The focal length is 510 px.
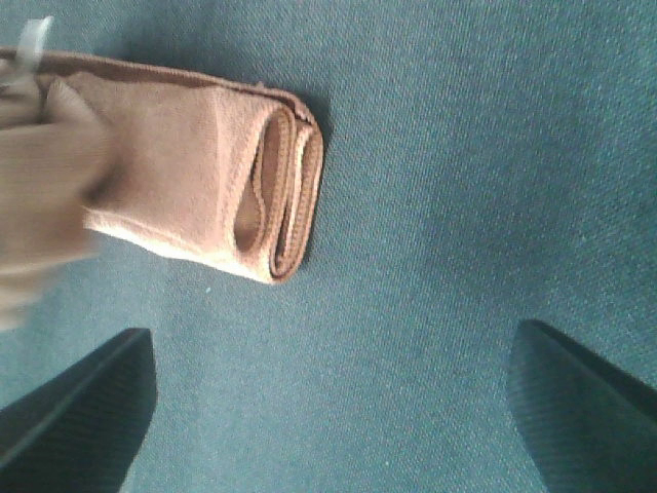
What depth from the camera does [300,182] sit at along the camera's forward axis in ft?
0.723

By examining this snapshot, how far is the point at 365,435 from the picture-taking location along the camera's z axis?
0.236 metres

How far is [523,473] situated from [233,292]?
0.151 m

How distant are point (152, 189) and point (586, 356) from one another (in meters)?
0.184

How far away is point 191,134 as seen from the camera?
219 mm

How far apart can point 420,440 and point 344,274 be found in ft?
0.258

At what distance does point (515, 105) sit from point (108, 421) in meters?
0.171

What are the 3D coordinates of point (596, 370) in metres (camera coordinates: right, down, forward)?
(0.048, 0.025, 0.093)

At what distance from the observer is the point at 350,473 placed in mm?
241

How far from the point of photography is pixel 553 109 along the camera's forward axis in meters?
0.190

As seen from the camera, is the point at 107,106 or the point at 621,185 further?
the point at 107,106

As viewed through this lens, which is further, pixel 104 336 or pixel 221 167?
pixel 104 336

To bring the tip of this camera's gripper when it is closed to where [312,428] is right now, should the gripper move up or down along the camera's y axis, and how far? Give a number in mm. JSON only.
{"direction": "down", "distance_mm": 65}

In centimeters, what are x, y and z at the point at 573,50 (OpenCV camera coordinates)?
(8.8, -6.4, 18.6)

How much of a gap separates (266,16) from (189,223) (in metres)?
0.101

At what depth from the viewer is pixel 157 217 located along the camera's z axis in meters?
0.226

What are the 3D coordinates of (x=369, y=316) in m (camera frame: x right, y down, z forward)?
(0.018, 0.039, 0.229)

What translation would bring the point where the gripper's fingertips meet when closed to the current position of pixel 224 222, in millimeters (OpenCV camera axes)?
(-43, -34, 92)

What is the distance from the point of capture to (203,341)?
10.65 inches

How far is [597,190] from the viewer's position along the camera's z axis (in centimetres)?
18.7

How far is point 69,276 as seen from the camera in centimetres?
31.2

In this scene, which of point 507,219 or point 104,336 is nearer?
point 507,219

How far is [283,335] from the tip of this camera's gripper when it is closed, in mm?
132

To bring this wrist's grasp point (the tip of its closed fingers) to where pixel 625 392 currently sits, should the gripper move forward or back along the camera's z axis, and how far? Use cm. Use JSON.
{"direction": "back", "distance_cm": 3.5}

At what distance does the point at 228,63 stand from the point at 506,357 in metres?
0.182
